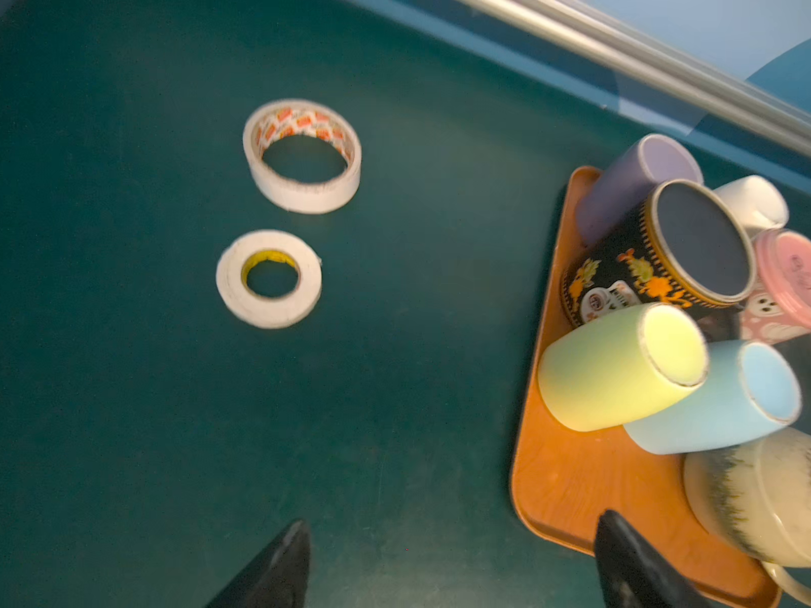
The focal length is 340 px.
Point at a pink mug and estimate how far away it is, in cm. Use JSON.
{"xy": [793, 307], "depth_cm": 28.2}
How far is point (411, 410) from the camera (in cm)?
27.2
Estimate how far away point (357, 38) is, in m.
0.393
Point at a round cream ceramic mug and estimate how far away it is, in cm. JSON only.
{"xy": [773, 490], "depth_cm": 24.4}
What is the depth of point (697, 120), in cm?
47.5
